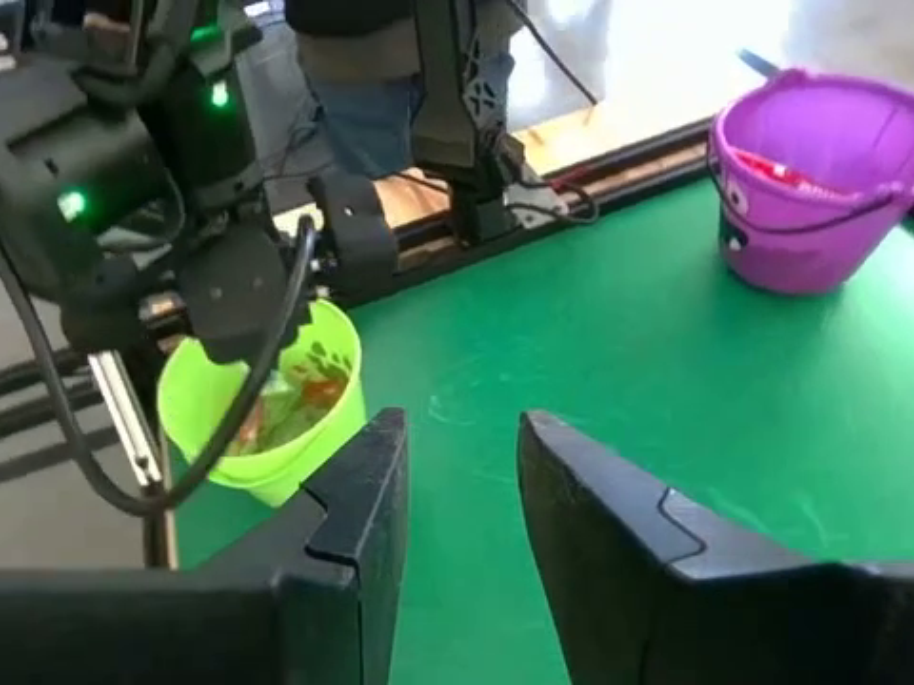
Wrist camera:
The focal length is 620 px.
the lime-green bucket @ column 200, row 383 depth along approach from the jaw tips: 33.4 cm
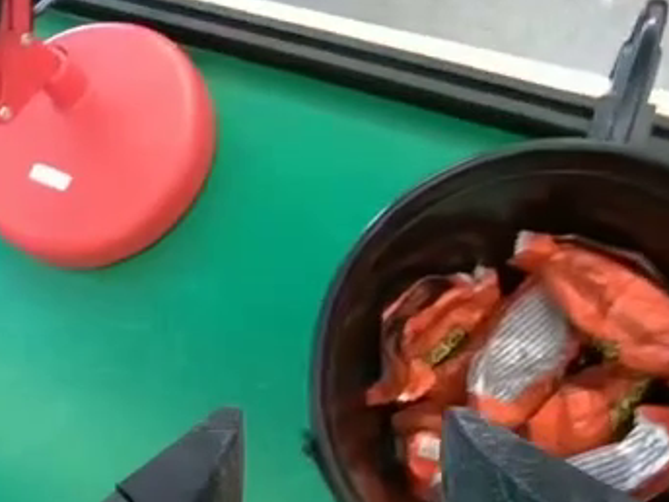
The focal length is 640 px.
the orange candy wrapper @ column 644, row 329 depth along approach from the jaw tips: 11.6 cm
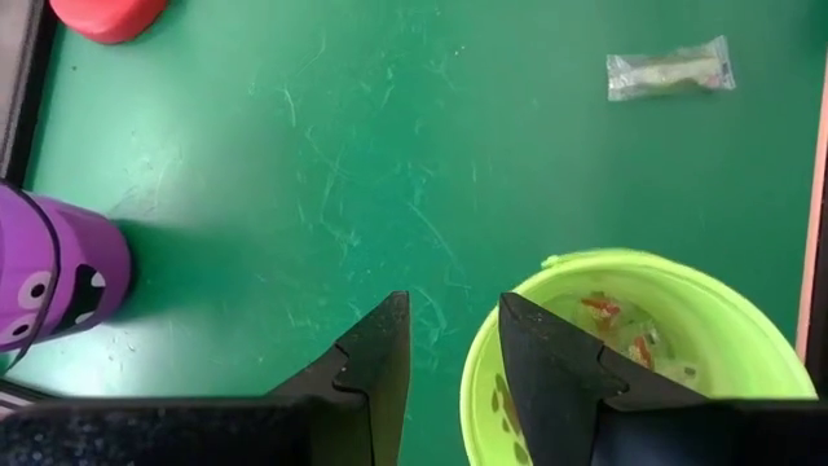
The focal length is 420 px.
the green bucket @ column 719, row 332 depth along approach from the jaw tips: 8.1 cm
